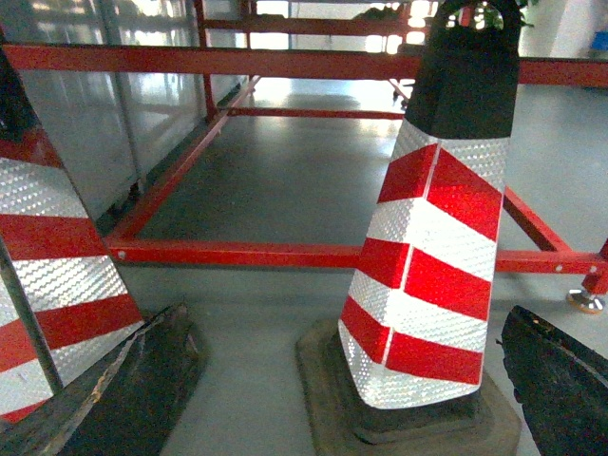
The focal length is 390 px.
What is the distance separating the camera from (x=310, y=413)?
0.666 meters

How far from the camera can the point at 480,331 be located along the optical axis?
0.571 metres

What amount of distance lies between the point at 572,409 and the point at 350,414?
627mm

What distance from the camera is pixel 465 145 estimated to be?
442mm

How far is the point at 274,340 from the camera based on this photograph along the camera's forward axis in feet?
2.706

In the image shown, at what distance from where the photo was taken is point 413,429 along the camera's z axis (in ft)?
2.037

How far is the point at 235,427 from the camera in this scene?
65.7 centimetres

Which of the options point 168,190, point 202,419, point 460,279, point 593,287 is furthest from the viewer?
point 168,190

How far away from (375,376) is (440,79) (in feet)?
1.368

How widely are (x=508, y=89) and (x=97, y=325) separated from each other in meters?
0.623

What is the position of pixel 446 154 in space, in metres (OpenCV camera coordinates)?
(0.153, -0.095, 0.441)

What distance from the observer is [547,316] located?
3.034 ft

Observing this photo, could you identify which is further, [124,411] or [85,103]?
[85,103]

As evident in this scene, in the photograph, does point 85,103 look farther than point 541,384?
Yes

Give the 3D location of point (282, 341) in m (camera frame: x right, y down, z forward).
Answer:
(-0.066, 0.224, 0.823)

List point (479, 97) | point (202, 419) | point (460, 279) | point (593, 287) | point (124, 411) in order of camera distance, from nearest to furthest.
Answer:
point (124, 411) → point (479, 97) → point (460, 279) → point (202, 419) → point (593, 287)

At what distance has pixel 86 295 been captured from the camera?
540 mm

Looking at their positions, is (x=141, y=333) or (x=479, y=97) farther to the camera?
(x=479, y=97)

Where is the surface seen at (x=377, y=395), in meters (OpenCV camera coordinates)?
(0.098, 0.242, 0.585)

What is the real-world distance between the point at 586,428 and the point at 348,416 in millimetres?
633

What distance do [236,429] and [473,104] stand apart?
614 mm

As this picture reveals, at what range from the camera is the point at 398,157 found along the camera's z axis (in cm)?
51.4

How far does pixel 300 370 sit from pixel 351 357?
0.147m
